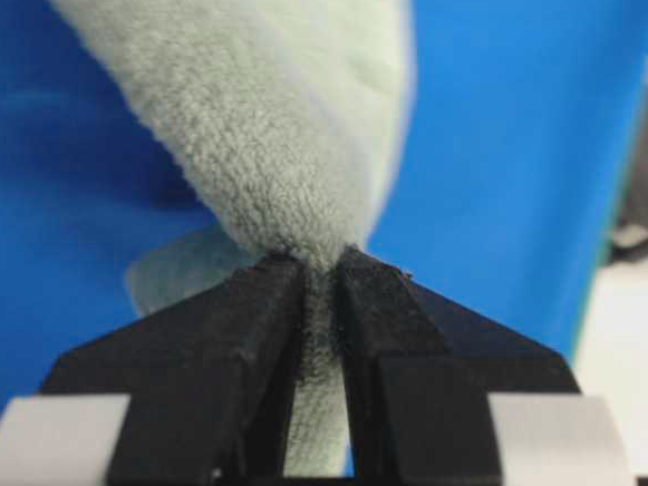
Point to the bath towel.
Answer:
[272, 109]

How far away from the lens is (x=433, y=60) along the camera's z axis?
325 mm

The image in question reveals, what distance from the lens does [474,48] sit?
0.329 m

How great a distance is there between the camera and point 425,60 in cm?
32.5

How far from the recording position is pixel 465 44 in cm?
32.8

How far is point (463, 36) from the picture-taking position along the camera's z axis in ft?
1.073

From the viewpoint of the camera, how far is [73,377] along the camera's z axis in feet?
0.319
